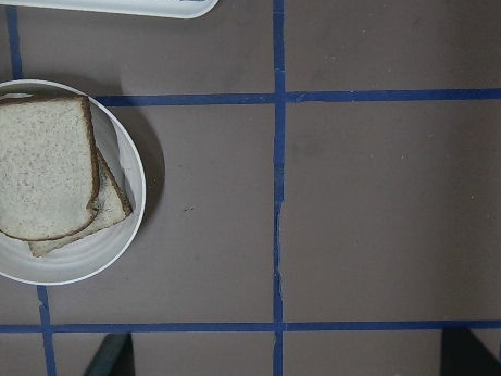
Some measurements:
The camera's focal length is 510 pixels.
What's the left-right separation from the fingertips to the bread at x=30, y=145?
a: 0.20 m to the right
b: 0.20 m to the left
Answer: b
Please tell me the depth of the bread at x=30, y=145 as seen from the camera.
a: 0.90 m
b: 0.45 m
Answer: b
